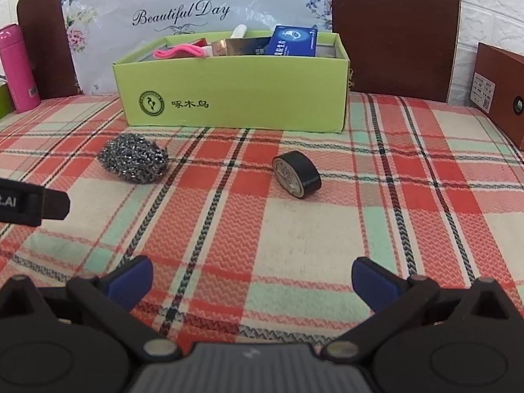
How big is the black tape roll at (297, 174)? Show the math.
True size ≈ 4.2 cm
Edges: (286, 152), (307, 195)
Size in the image = sqrt((307 - 286)^2 + (195 - 152)^2) = 48 px
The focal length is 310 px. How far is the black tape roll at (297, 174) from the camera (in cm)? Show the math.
Depth = focal length * true size / size in the image = 310 * 4.2 / 48 = 27.1 cm
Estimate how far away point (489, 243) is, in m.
0.20
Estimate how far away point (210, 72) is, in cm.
32.8
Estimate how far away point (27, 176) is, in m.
0.31
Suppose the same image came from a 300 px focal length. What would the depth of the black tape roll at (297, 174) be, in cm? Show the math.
Depth = focal length * true size / size in the image = 300 * 4.2 / 48 = 26.2 cm
